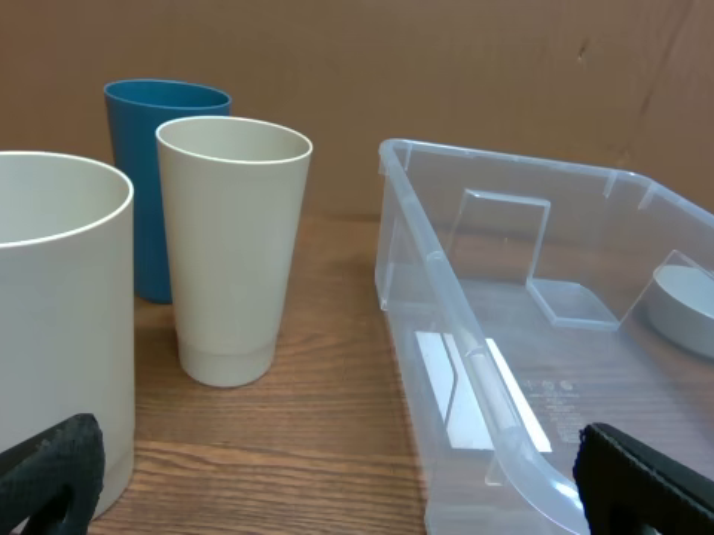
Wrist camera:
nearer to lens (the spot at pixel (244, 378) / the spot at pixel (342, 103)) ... The spot at pixel (244, 378).
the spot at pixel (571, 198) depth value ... 49.0 cm.
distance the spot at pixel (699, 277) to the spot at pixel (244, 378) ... 38.2 cm.
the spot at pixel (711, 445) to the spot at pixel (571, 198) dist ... 24.4 cm.
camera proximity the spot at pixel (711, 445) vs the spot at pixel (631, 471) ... The spot at pixel (631, 471).
